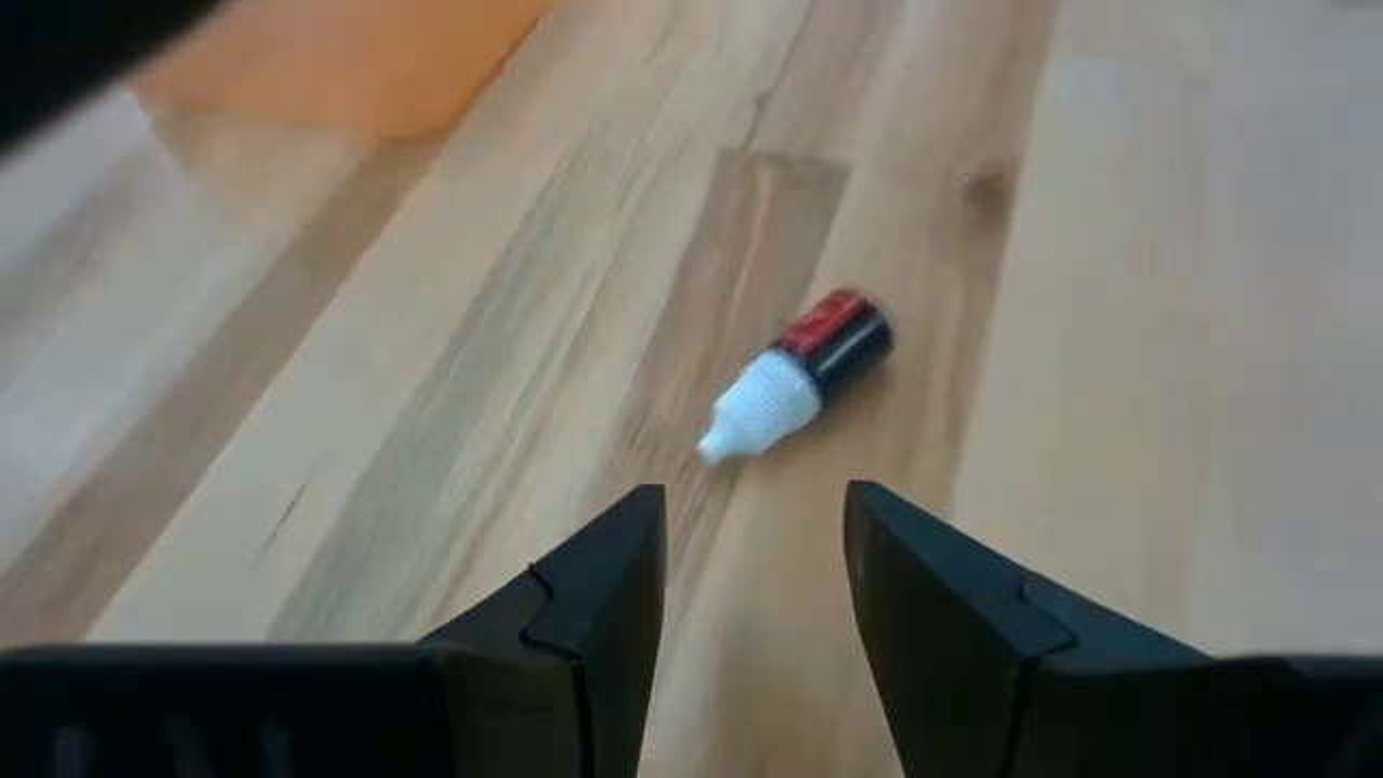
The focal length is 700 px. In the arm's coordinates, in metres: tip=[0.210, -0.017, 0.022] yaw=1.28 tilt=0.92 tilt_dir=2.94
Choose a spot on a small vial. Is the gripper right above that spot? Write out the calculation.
Small vial: at (833, 346)
Where the gripper would land: (767, 588)
Error right in the picture ≈ 0.017 m
Error up in the picture ≈ 0.045 m
Picture right, in the arm's axes = (cos(yaw), sin(yaw)) = (cos(1.28), sin(1.28)) = (0.287, 0.958)
Picture up, in the arm's axes = (-sin(yaw), cos(yaw)) = (-0.958, 0.287)
Move = error right × picture right + error up × picture up = 0.017 × (0.287, 0.958) + 0.045 × (-0.958, 0.287) = (-0.038, 0.029) m
Goal = tip + move = (0.210, -0.017) + (-0.038, 0.029) = (0.172, 0.012) m
Length of the move = √((-0.038)² + 0.029²) = 0.048 m
Lined up (within 0.02 m)? 0.048 ≥ 0.02, so no
